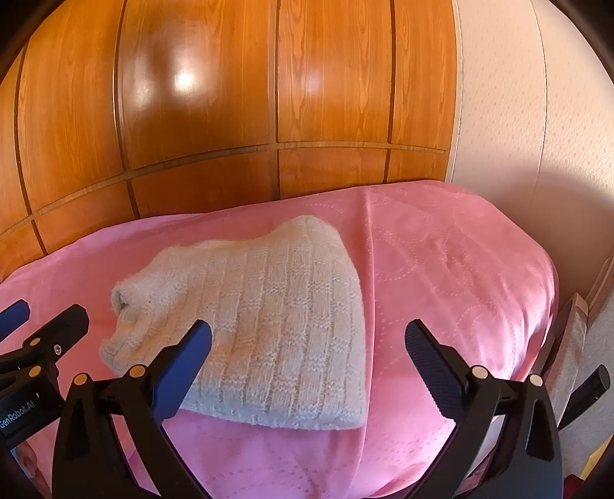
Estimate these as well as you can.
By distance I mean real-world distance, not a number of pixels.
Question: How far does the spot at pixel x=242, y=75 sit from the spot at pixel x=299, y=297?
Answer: About 54.1 cm.

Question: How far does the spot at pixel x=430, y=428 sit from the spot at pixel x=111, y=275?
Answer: About 53.9 cm.

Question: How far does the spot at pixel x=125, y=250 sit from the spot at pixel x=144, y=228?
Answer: About 9.7 cm.

